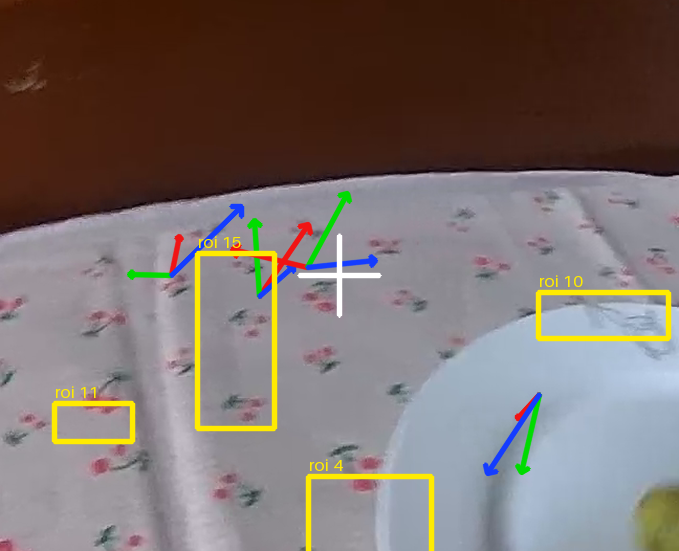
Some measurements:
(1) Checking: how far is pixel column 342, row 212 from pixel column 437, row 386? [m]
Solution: 0.113
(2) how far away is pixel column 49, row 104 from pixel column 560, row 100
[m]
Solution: 0.222
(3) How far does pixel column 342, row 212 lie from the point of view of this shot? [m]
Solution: 0.334
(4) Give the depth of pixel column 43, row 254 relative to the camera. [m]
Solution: 0.306
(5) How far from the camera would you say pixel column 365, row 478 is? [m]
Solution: 0.228
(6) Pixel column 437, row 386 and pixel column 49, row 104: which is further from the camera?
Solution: pixel column 49, row 104
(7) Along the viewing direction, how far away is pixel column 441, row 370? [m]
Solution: 0.248
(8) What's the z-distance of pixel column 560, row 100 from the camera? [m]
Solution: 0.349
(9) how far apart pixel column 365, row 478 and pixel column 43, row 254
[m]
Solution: 0.167
